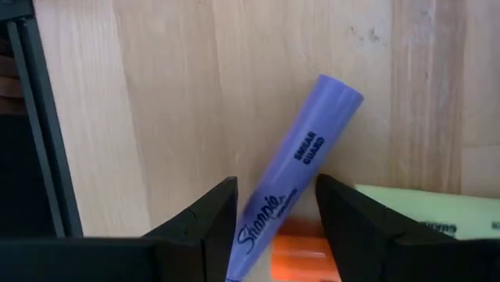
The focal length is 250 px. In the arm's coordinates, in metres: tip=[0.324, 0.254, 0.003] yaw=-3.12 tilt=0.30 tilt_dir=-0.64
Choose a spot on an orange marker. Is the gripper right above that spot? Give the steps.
Orange marker: pixel (300, 252)
Spot straight below the gripper: (275, 185)
Gap right in the image ≈ 0.012 m
Gap up in the image ≈ -0.025 m
Image right, in the arm's axes = (cos(yaw), sin(yaw)) = (cos(-3.12), sin(-3.12)) = (-1.000, -0.022)
Image up, in the arm's axes = (-sin(yaw), cos(yaw)) = (0.022, -1.000)
Move = gap right × image right + gap up × image up = 0.012 × (-1.000, -0.022) + (-0.025) × (0.022, -1.000) = (-0.013, 0.025) m
Target = tip + move = (0.324, 0.254) + (-0.013, 0.025) = (0.311, 0.279) m
Distance to move = √((-0.013)² + 0.025²) = 0.028 m
Lined up (within 0.02 m)? 0.028 ≥ 0.02, so no
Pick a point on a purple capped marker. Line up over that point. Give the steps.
Purple capped marker: pixel (293, 184)
Spot straight below the gripper: (275, 185)
Gap right in the image ≈ 0.009 m
Gap up in the image ≈ 0.005 m
Image right, in the arm's axes = (cos(yaw), sin(yaw)) = (cos(-3.12), sin(-3.12)) = (-1.000, -0.022)
Image up, in the arm's axes = (-sin(yaw), cos(yaw)) = (0.022, -1.000)
Move = gap right × image right + gap up × image up = 0.009 × (-1.000, -0.022) + 0.005 × (0.022, -1.000) = (-0.009, -0.005) m
Target = tip + move = (0.324, 0.254) + (-0.009, -0.005) = (0.315, 0.249) m
Distance to move = √((-0.009)² + (-0.005)²) = 0.010 m
Lined up before the move (within 0.02 m)? 0.010 < 0.02, so yes
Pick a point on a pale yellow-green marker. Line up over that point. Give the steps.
Pale yellow-green marker: pixel (426, 213)
Spot straight below the gripper: (275, 185)
Gap right in the image ≈ 0.057 m
Gap up in the image ≈ -0.004 m
Image right, in the arm's axes = (cos(yaw), sin(yaw)) = (cos(-3.12), sin(-3.12)) = (-1.000, -0.022)
Image up, in the arm's axes = (-sin(yaw), cos(yaw)) = (0.022, -1.000)
Move = gap right × image right + gap up × image up = 0.057 × (-1.000, -0.022) + (-0.004) × (0.022, -1.000) = (-0.057, 0.003) m
Target = tip + move = (0.324, 0.254) + (-0.057, 0.003) = (0.267, 0.257) m
Distance to move = √((-0.057)² + 0.003²) = 0.057 m
Lined up before the move (within 0.02 m)? 0.057 ≥ 0.02, so no
